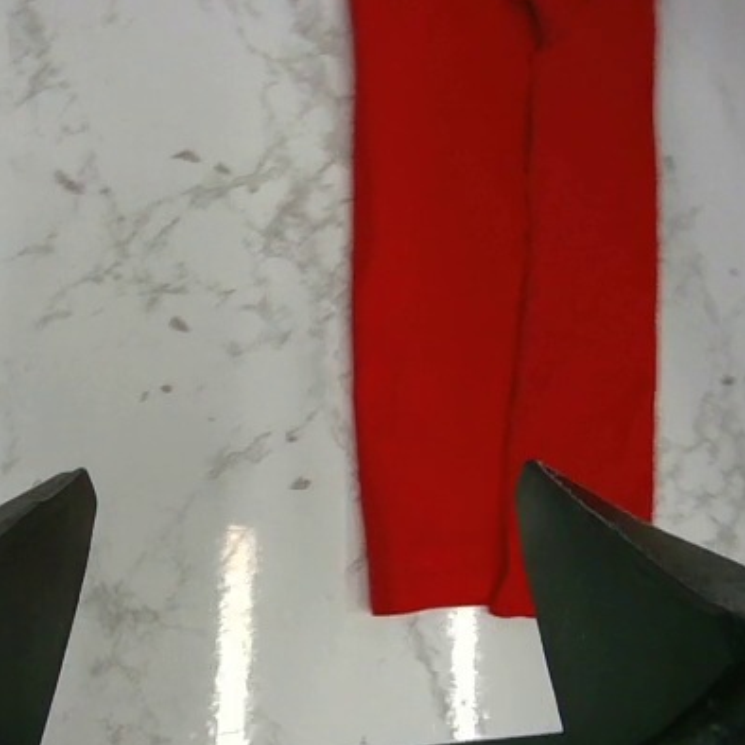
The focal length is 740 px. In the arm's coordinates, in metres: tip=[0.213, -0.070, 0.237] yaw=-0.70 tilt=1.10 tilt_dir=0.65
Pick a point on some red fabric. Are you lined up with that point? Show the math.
Red fabric: at (507, 50)
Going straight down, the gripper lands at: (123, 513)
Error right in the image ≈ 0.230 m
Error up in the image ≈ 0.297 m
Image right, in the arm's axes = (cos(yaw), sin(yaw)) = (cos(-0.70), sin(-0.70)) = (0.765, -0.644)
Image up, in the arm's axes = (-sin(yaw), cos(yaw)) = (0.644, 0.765)
Move = error right · image right + error up · image up = 0.230 · (0.765, -0.644) + 0.297 · (0.644, 0.765) = (0.367, 0.079) m
New position = tip + move = (0.213, -0.070) + (0.367, 0.079) = (0.580, 0.009) m
Length of the move = √(0.367² + 0.079²) = 0.375 m
Lined up (within 0.02 m)? 0.375 ≥ 0.02, so no
